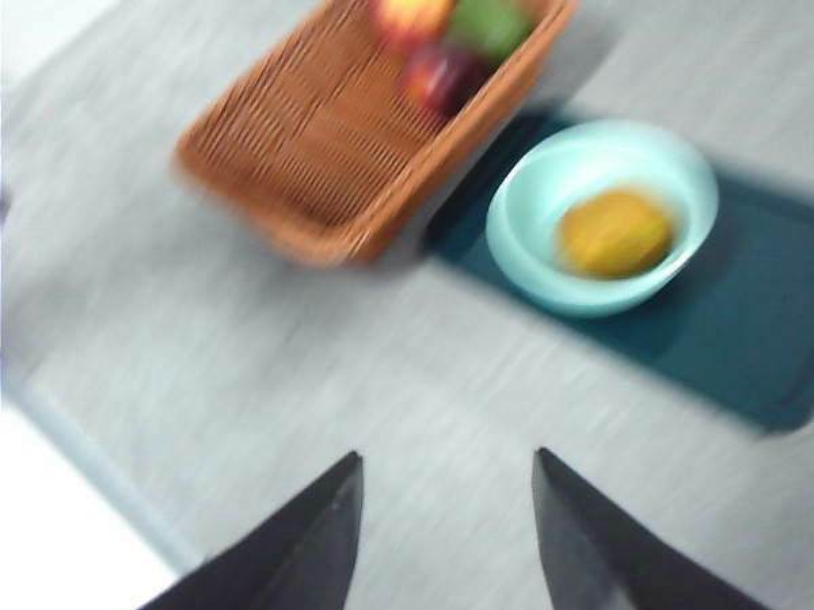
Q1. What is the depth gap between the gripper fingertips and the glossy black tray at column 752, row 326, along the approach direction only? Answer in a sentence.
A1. Ignoring sideways offset, the glossy black tray is ahead of the fingertips along the tool axis by 23.3 centimetres.

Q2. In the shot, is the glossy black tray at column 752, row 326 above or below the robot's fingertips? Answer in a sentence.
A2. In the shot, the glossy black tray at column 752, row 326 is above the robot's fingertips.

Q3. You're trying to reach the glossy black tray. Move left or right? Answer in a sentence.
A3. Relative to the gripper, the glossy black tray is on the right.

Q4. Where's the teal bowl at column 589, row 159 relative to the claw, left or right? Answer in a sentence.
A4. Horizontally, the teal bowl is offset from the gripper to the right.

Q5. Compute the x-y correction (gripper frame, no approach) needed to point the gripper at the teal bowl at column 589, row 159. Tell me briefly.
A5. Go 9.3 centimetres right and 2.8 centimetres up.

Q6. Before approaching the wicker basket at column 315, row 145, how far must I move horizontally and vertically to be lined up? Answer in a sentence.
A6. In the wrist camera view, aligning the jaws with the wicker basket takes a move of 10.7 centimetres left and 2.6 centimetres up.

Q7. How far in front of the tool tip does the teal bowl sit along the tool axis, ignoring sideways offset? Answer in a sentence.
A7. The approach depth from the fingertips to the teal bowl is about 30.3 centimetres.

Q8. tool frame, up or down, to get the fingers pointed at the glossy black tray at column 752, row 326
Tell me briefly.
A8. Move the gripper down.

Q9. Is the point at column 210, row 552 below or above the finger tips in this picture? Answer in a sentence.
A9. The point at column 210, row 552 appears below the finger tips in the picture.

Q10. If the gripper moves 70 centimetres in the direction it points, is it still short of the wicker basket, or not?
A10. no

